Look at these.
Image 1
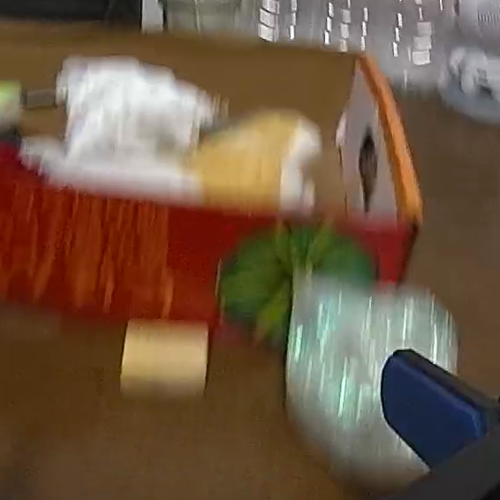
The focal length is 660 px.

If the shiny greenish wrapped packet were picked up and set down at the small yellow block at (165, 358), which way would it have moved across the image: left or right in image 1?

Left.

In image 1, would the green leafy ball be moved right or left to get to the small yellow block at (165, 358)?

Left.

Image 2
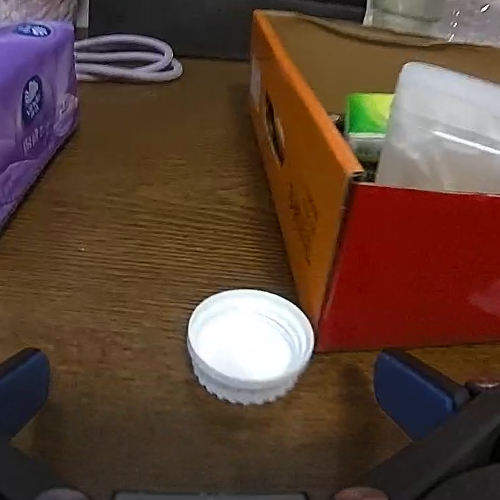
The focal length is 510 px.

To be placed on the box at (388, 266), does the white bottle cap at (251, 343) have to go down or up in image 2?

Up.

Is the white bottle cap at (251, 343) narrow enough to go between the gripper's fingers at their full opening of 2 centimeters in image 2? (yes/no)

No.

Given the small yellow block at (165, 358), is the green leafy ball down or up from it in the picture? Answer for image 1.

Up.

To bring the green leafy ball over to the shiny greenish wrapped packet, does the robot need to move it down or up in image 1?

Down.

